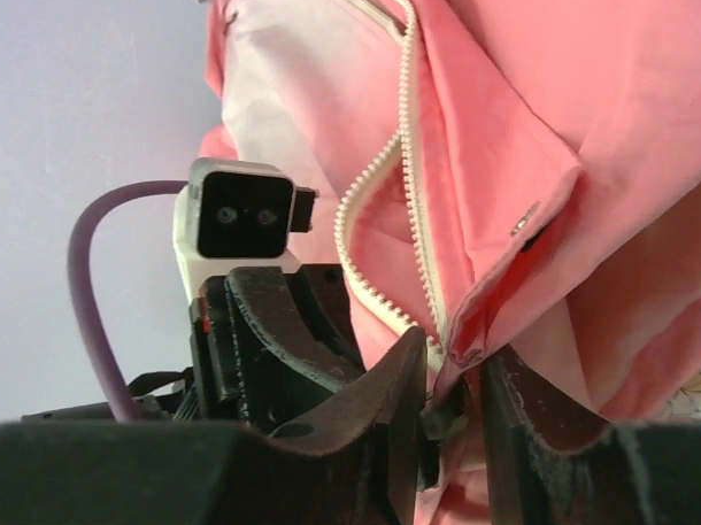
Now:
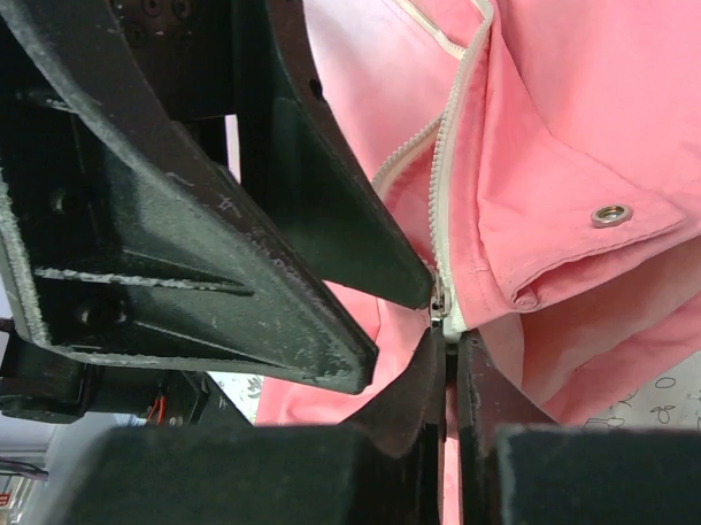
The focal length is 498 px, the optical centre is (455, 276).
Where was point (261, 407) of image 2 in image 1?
hidden
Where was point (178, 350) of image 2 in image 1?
moved
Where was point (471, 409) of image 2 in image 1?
on the gripper
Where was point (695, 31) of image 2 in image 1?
out of view
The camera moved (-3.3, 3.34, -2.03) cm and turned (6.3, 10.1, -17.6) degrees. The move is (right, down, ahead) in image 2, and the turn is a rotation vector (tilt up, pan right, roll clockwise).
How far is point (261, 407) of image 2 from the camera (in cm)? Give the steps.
Same point in image 1: hidden, so can't triangulate
Estimated depth ≈ 33.2 cm
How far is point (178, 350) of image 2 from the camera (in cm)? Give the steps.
Same point in image 1: it moved, so can't triangulate
Estimated depth ≈ 12.9 cm
